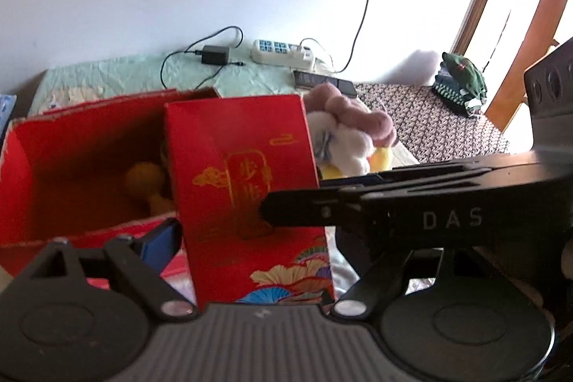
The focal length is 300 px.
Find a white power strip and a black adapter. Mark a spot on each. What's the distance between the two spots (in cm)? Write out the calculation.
White power strip: pixel (281, 51), depth ≈ 72.8 cm
Black adapter: pixel (215, 54), depth ≈ 66.4 cm
Gap in the image plane ≈ 16.1 cm
Depth gap = 72.8 - 66.4 = 6.4 cm
Distance = √(gap in the image plane² + depth gap²) = √(16.1² + 6.4²) = 17.3 cm
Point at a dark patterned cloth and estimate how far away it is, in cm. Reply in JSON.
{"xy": [426, 121], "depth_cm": 94.2}
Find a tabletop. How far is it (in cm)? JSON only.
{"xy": [105, 77], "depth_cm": 57.2}
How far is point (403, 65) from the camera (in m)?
1.112
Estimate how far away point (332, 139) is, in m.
0.384
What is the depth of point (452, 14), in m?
1.025
